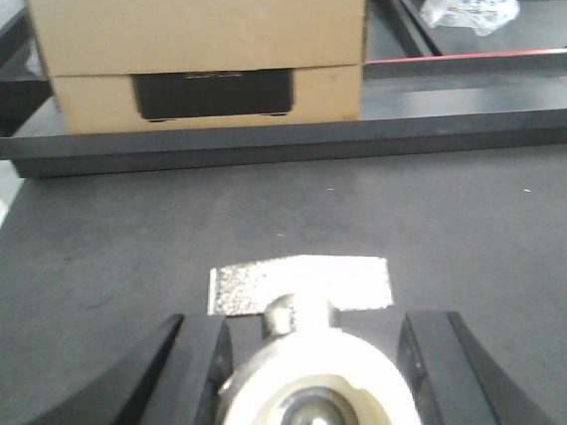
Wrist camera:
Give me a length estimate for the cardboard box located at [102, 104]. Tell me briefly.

Around 45.6 cm long.

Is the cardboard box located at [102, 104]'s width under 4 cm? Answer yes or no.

no

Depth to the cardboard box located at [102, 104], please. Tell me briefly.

Close to 75.2 cm.

